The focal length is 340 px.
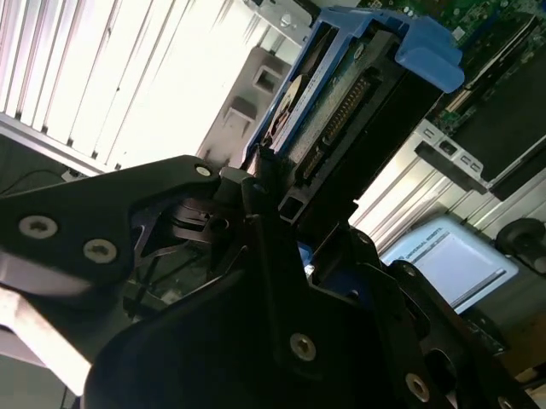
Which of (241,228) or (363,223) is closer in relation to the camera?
(241,228)

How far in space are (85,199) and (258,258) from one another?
0.04m

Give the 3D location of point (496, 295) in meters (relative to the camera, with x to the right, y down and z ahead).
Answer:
(1.255, 0.514, 1.863)

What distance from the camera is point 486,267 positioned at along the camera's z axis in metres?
0.62

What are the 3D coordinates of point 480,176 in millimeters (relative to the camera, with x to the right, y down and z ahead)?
(241, -30, 386)

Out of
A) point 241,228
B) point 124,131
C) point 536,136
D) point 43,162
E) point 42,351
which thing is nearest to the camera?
point 42,351

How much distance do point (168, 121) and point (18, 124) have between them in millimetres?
235

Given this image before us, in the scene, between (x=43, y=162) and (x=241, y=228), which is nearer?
(x=241, y=228)

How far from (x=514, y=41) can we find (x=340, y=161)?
0.38 meters

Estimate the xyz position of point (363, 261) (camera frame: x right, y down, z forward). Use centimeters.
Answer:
(3.1, 1.9, 11.2)

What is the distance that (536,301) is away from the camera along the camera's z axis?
1.88 meters

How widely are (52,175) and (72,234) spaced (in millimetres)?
1727

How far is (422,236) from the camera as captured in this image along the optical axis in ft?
1.90

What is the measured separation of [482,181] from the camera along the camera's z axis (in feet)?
1.20

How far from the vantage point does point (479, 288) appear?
0.65 meters

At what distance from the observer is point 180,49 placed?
18.09 inches

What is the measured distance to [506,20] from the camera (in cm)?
39.2

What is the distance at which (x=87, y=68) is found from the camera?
1.557ft

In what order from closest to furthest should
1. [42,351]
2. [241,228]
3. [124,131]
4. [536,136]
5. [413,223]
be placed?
1. [42,351]
2. [241,228]
3. [536,136]
4. [124,131]
5. [413,223]

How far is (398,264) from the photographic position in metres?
0.12

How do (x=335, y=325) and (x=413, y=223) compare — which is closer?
(x=335, y=325)

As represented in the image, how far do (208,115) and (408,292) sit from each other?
0.45 m

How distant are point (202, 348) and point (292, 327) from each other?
0.02 meters
